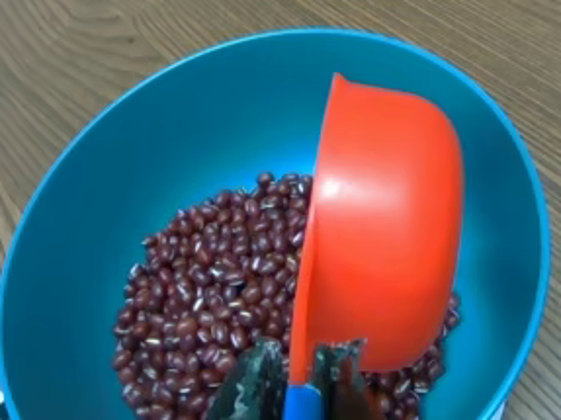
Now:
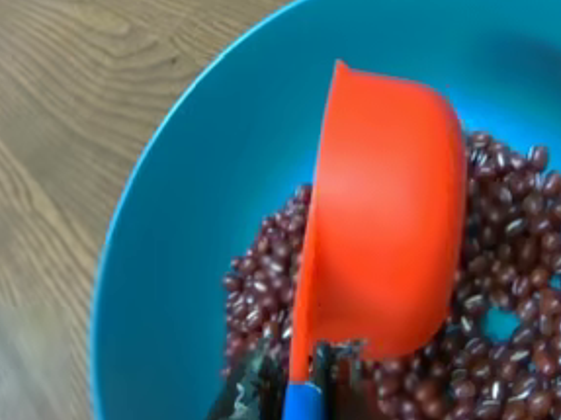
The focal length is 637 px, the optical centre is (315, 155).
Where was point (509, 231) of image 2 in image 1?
hidden
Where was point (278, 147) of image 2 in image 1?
[213, 147]
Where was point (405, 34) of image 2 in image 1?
hidden
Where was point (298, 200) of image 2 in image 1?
[215, 202]
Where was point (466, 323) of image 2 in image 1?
hidden
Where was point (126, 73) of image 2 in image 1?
[80, 35]
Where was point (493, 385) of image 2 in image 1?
hidden
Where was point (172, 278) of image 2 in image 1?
[89, 229]
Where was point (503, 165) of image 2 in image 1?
hidden
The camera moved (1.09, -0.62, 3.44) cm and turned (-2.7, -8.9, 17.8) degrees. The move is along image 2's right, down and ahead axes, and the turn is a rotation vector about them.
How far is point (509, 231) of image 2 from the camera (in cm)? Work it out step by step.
In image 1: hidden, so can't triangulate
Depth by eye: about 19.0 cm
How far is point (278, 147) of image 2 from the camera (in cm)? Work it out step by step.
In image 1: (213, 147)
Lens distortion: small
Without the rotation = (213, 147) rotated by (2.7, 8.9, -17.8) degrees = (309, 134)
Shift in x = 309 - 278 = 31 px
Pixels from centre = 309 - 315 = -6 px
Depth = (focal length * move right - pixels from centre * move ahead) / shift = (637 * 1.09 - (-6) * 3.44) / 31 = (694.33 - (-20.64)) / 31 = 714.97 / 31 = 23.1 cm
